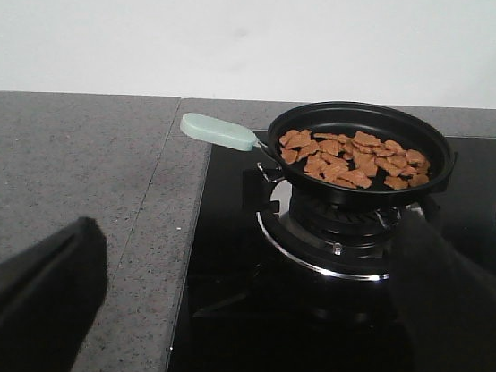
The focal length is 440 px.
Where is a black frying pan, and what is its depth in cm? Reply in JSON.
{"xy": [329, 117], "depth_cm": 47.0}
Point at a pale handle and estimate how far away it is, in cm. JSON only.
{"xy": [201, 127], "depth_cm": 35.2}
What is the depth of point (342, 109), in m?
0.472
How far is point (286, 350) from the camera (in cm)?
31.6
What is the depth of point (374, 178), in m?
0.393
